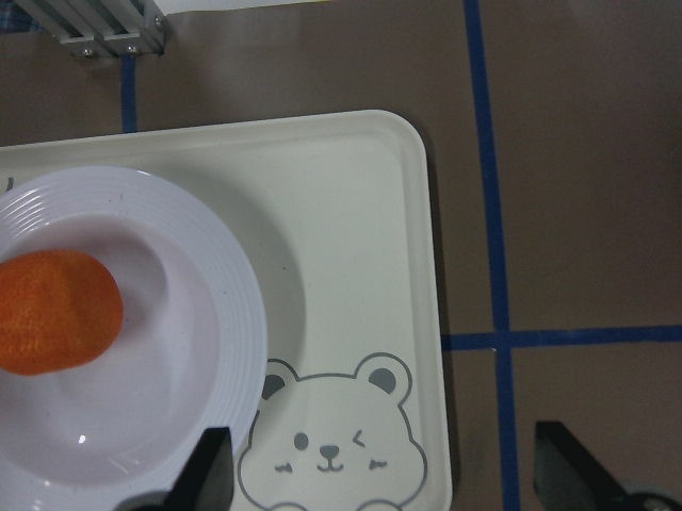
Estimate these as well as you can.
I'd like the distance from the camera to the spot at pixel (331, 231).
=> 31.4 centimeters.
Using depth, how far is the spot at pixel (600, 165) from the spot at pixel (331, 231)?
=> 17.1 centimeters.
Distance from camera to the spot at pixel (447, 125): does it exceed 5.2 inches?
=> Yes.
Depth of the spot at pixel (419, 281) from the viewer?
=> 30.4 centimeters.
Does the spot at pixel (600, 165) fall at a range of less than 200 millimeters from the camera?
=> No.
